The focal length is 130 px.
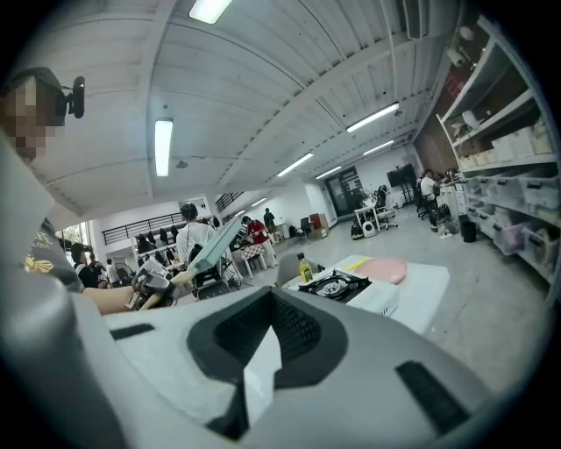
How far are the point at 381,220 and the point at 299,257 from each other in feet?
13.18

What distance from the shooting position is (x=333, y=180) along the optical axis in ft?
17.75

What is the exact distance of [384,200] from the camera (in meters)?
3.80

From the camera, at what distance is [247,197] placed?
488.5 cm

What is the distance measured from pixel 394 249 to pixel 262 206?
4687 millimetres

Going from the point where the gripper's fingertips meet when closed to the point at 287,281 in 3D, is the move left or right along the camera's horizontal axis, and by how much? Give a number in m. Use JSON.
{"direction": "right", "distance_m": 0.106}

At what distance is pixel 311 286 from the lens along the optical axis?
494mm

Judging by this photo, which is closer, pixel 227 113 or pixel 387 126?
pixel 227 113

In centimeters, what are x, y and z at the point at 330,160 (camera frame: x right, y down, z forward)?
(218.0, -256.1, 491.4)

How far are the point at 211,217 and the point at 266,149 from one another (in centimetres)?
213.1

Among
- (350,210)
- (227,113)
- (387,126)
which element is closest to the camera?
(227,113)

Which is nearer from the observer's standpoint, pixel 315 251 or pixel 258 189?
pixel 315 251

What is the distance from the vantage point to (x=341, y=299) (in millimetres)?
368

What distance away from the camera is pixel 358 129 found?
284.8 cm

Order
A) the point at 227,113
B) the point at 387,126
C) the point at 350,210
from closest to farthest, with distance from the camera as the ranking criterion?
the point at 227,113 → the point at 387,126 → the point at 350,210

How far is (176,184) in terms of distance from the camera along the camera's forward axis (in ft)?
9.11

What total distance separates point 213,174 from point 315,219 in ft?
12.22

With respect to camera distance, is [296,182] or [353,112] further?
[296,182]

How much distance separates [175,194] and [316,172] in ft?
16.26

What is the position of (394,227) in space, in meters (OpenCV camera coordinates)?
(3.107, 0.107, 2.840)

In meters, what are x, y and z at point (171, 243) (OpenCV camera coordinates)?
(-2.234, 0.418, 2.343)

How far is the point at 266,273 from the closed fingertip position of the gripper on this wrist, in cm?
343.7

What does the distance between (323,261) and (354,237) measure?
125.3 cm

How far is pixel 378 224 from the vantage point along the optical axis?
3076 mm

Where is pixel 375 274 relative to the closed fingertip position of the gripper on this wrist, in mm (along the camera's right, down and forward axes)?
(466, 184, 410)

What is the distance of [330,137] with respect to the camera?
10.037 ft

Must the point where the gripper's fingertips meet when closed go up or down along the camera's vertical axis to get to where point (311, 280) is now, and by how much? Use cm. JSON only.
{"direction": "down", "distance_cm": 20.9}
